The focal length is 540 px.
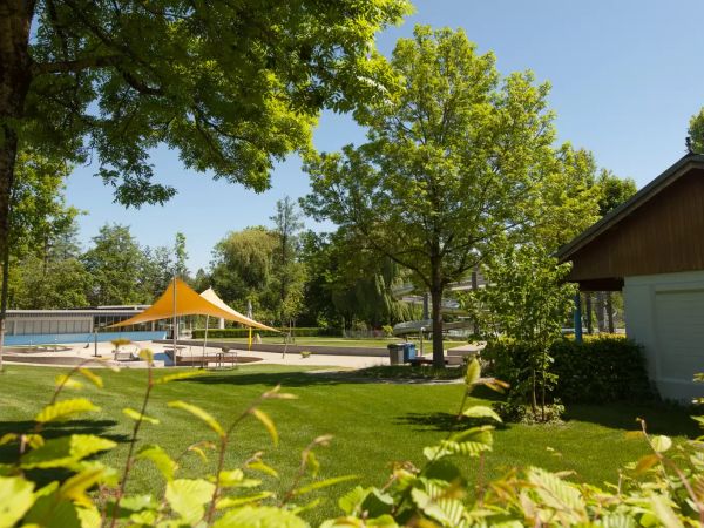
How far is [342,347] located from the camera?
1329 inches

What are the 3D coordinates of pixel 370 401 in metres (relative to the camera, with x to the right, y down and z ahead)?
(0.44, 3.32, 12.87)

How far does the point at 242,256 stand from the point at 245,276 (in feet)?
7.65

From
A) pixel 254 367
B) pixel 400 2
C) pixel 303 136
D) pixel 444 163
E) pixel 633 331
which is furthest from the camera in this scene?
pixel 254 367

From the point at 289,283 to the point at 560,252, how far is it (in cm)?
5088

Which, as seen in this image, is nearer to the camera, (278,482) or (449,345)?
(278,482)

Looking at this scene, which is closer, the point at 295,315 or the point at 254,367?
the point at 254,367

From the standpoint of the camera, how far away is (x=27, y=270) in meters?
57.9

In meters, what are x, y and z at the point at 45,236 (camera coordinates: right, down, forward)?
(-10.74, -0.97, 18.87)

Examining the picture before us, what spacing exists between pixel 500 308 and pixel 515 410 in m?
2.00

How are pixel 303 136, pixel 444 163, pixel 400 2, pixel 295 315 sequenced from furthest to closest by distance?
pixel 295 315 → pixel 444 163 → pixel 303 136 → pixel 400 2

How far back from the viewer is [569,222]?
2025 cm

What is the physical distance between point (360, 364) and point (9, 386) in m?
14.5

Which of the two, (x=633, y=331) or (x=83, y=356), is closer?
(x=633, y=331)

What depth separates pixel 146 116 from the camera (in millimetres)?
8342

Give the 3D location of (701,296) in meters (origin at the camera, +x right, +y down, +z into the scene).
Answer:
(7.12, 0.66, 10.82)

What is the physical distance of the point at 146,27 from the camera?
654cm

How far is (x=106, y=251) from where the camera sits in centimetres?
7603

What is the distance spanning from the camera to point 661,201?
11.5 m

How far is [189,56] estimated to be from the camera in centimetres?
733

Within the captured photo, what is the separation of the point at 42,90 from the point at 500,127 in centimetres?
1545

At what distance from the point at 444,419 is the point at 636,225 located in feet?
20.7

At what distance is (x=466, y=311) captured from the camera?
36.9 feet
